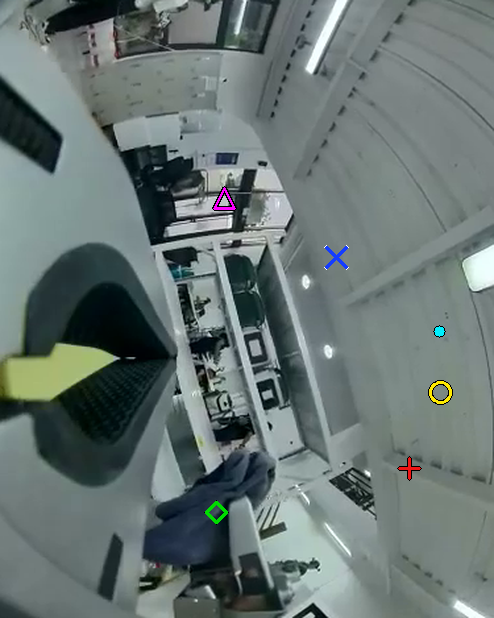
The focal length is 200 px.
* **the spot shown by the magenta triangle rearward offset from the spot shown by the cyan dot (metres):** 4.2
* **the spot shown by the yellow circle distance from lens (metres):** 1.1
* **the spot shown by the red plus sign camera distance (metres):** 1.2
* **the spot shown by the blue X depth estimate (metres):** 2.3
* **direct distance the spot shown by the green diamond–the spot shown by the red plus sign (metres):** 2.5
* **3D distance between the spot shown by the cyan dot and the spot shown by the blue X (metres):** 1.5
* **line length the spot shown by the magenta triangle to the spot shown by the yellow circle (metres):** 6.1
